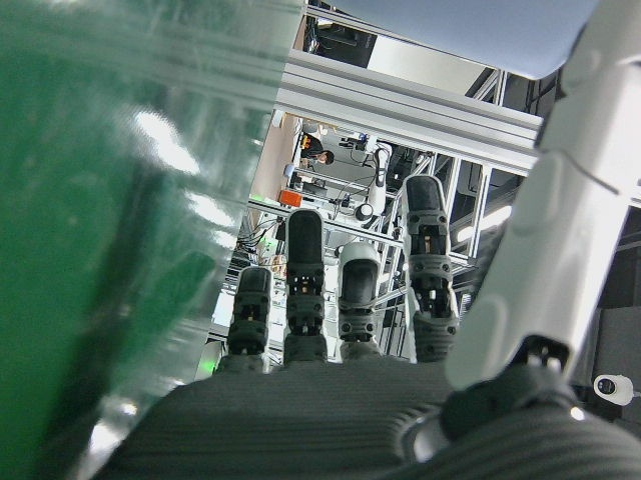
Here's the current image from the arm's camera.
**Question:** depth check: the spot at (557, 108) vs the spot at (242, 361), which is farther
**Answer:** spot at (242, 361)

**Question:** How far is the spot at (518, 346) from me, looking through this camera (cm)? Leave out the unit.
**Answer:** 8

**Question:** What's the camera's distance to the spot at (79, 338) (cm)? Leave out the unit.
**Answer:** 12

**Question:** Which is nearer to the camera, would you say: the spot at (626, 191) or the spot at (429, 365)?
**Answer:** spot at (626, 191)

